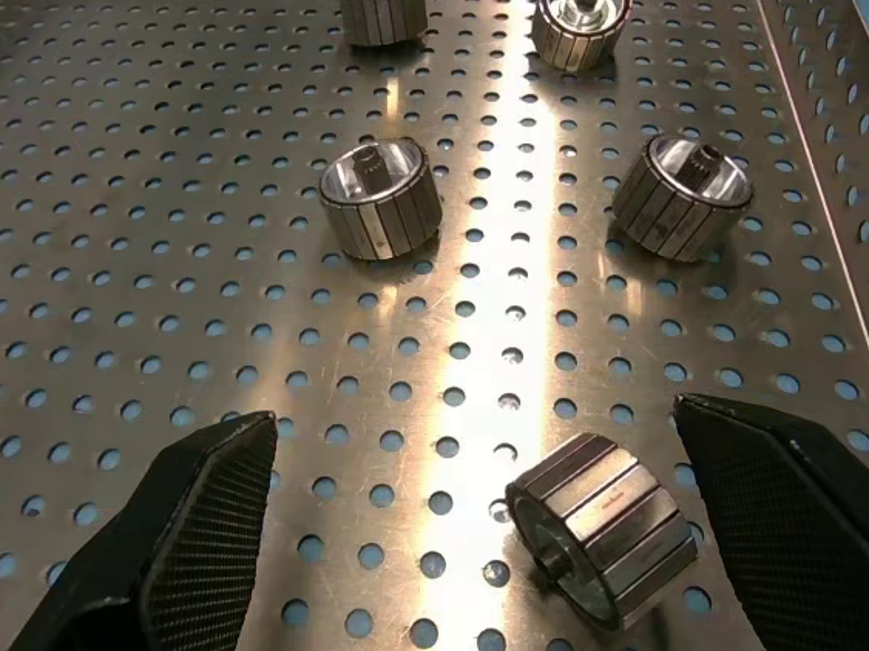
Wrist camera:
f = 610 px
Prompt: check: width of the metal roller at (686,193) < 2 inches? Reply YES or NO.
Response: YES

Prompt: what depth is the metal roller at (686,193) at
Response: 17.3 centimeters

